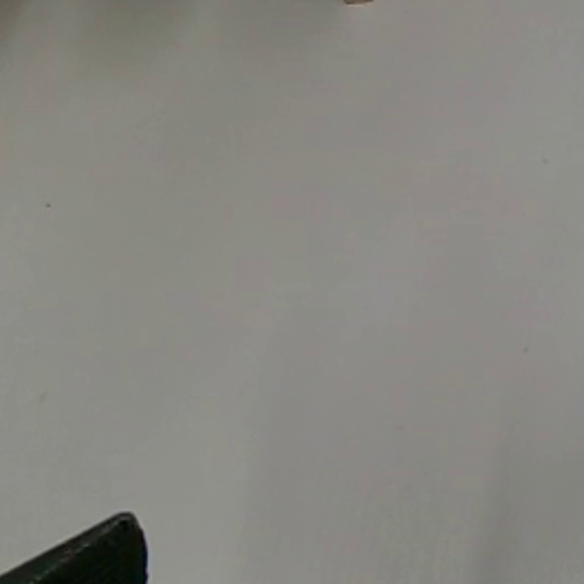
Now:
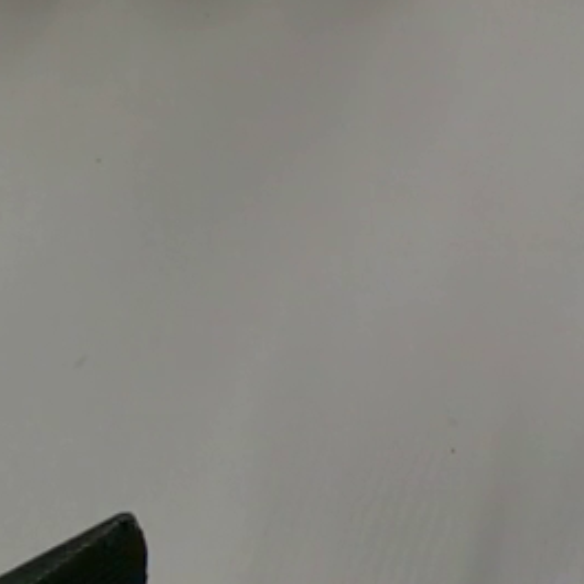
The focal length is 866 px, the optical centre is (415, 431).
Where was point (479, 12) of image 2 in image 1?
[401, 40]
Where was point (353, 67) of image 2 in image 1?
[286, 99]
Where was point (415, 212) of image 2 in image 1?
[352, 233]
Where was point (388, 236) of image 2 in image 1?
[328, 258]
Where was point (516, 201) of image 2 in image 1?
[446, 215]
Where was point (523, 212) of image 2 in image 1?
[453, 225]
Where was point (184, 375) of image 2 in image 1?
[141, 404]
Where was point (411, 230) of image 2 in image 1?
[349, 250]
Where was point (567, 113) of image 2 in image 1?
[489, 129]
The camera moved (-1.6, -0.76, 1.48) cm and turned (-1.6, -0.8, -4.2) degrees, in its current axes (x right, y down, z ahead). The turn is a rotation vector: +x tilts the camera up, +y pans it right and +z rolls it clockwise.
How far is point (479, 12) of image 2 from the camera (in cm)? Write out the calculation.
In image 1: (401, 40)
Lens distortion: small
Corrected for the turn = (401, 40) rotated by (1.6, 0.8, 4.2) degrees = (443, 11)
Parallax in x = 443 − 479 = -36 px
Pixels from centre = 443 − 415 = 28 px
Depth = (focal length × move right − pixels from centre × move ahead) ÷ parallax = (866 × (-1.6) − 28 × 1.48) ÷ (-36) = (-1385.6 − 41.44) ÷ (-36) = -1427.04 ÷ (-36) = 39.6 cm
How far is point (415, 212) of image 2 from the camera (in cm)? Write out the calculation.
In image 1: (352, 233)
Lens distortion: small
Corrected for the turn = (352, 233) rotated by (1.6, 0.8, 4.2) degrees = (379, 204)
Parallax in x = 379 − 415 = -36 px
Pixels from centre = 379 − 415 = -36 px
Depth = (focal length × move right − pixels from centre × move ahead) ÷ parallax = (866 × (-1.6) − (-36) × 1.48) ÷ (-36) = (-1385.6 − (-53.28)) ÷ (-36) = -1332.32 ÷ (-36) = 37.0 cm
